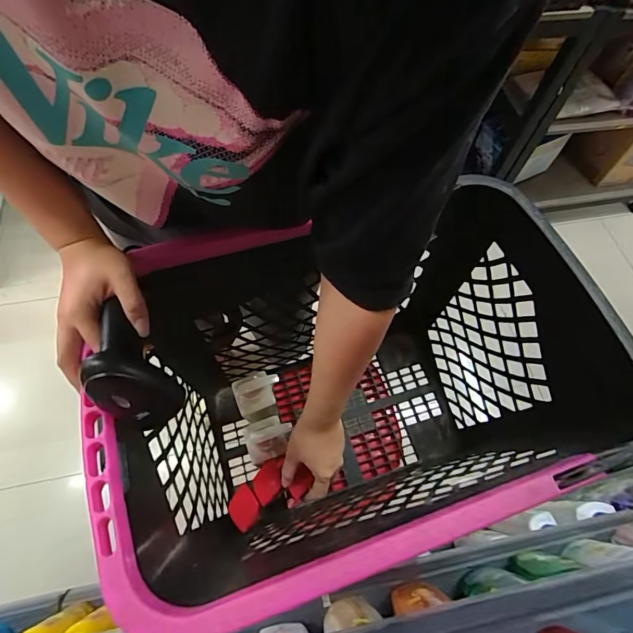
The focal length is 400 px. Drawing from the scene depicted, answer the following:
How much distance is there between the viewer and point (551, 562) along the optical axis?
67.5cm

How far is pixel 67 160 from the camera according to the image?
1.024ft

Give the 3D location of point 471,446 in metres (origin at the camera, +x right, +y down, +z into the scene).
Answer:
(0.288, 0.238, 0.764)

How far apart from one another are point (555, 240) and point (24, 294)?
165.4 cm

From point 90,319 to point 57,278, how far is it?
1.39m

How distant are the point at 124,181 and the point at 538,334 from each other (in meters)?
0.54

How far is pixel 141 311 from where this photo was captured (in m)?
0.40

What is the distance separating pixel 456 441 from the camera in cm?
79.8

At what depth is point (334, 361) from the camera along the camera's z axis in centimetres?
42.3

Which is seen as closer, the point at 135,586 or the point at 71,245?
the point at 135,586

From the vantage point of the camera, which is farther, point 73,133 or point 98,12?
point 73,133

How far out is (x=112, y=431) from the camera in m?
0.39

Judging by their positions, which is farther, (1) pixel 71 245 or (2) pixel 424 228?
(1) pixel 71 245

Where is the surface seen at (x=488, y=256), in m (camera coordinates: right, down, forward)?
(0.261, -0.093, 0.598)

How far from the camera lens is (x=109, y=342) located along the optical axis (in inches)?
14.95

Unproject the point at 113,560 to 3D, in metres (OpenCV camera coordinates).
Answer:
(-0.165, 0.196, 0.344)

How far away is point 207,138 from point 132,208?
144 millimetres

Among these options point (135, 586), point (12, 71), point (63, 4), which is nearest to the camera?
point (63, 4)

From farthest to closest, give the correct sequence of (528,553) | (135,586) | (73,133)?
1. (528,553)
2. (135,586)
3. (73,133)

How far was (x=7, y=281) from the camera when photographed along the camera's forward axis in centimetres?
141.4

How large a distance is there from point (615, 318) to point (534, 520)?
1.967ft

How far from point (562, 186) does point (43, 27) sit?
1782 mm

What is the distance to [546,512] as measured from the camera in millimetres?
887
